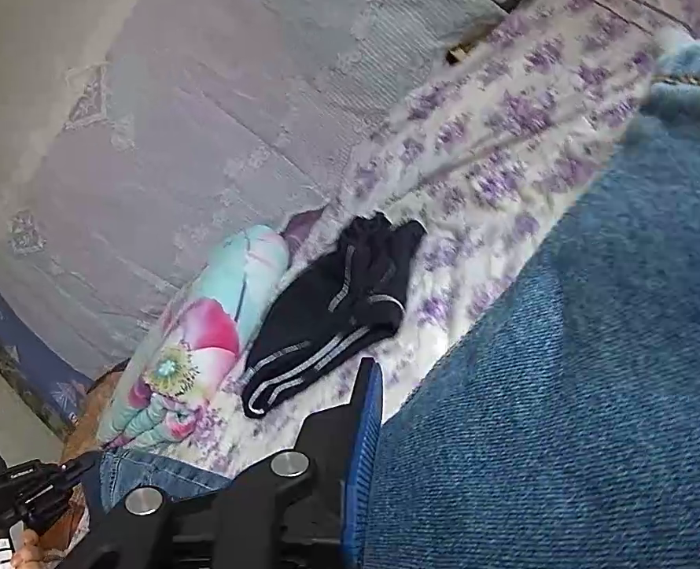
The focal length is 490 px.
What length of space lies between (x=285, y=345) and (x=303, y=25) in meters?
0.493

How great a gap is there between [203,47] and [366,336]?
0.629m

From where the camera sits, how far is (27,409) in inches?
66.61

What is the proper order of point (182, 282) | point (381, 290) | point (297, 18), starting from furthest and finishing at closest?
1. point (182, 282)
2. point (297, 18)
3. point (381, 290)

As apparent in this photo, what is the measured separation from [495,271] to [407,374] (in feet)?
0.375

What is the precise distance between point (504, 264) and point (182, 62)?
0.726 metres

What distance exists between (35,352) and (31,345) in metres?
0.033

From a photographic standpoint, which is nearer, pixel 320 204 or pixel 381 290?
pixel 381 290

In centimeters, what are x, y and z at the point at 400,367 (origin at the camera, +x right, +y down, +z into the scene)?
(4.2, 7.0, 40.8)

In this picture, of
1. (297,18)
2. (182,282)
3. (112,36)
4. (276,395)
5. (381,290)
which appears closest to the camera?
(381,290)

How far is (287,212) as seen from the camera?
3.091ft

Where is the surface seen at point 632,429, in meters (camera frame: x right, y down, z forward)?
(0.041, 0.022, 0.061)

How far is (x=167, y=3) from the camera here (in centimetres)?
74.7

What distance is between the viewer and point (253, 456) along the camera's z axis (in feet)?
1.644

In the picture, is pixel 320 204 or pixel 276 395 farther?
pixel 320 204

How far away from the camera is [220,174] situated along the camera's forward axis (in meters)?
0.919

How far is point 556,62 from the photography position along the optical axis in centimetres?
52.0

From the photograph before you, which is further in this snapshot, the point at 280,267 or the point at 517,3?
the point at 280,267

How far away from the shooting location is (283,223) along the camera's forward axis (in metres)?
0.958

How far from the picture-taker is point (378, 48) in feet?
2.186

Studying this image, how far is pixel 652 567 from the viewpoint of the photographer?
0.046 m

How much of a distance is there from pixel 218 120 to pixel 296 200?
8.52 inches

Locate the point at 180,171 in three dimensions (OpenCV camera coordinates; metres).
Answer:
(-0.350, -0.220, 0.930)
